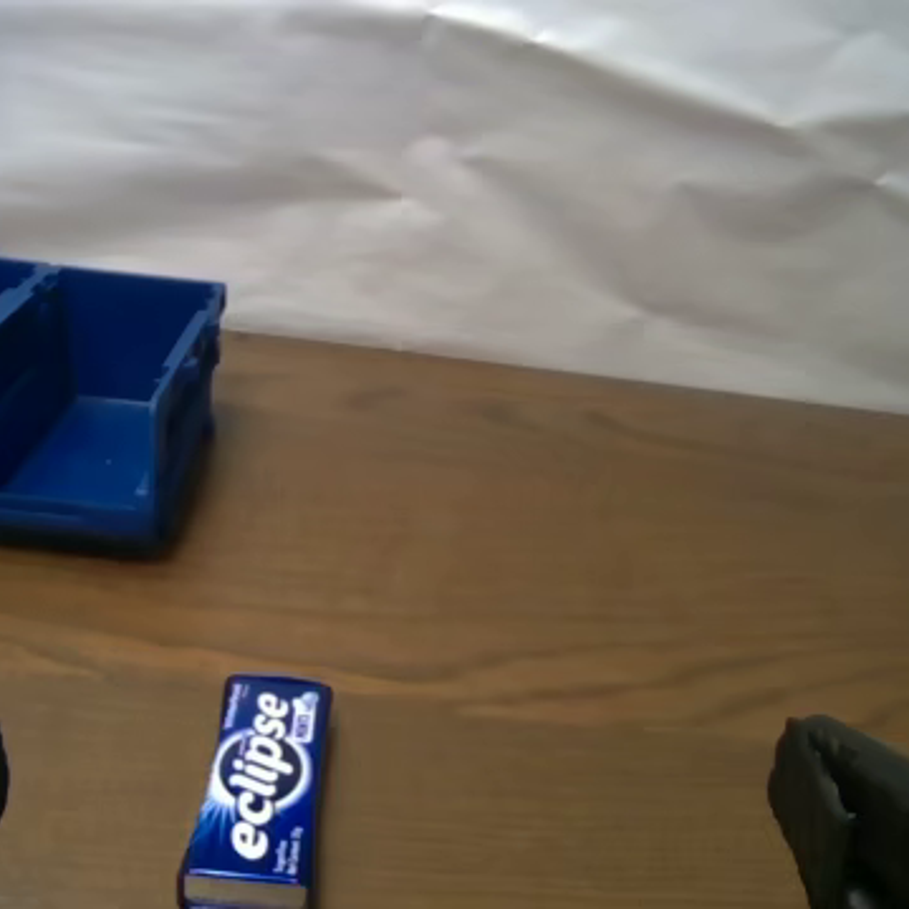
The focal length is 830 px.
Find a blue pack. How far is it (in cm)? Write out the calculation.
Location: (253, 847)
Edges: (207, 789), (317, 801)
Size in pixels = sqrt((317 - 207)**2 + (801 - 789)**2) = 111 px
Actual size ~ 3.4 cm
Depth = focal length * actual size / size in pixels = 830 * 3.4 / 111 = 25.4 cm
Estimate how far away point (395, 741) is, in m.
0.311
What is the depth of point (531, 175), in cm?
55.9
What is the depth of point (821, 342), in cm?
62.1
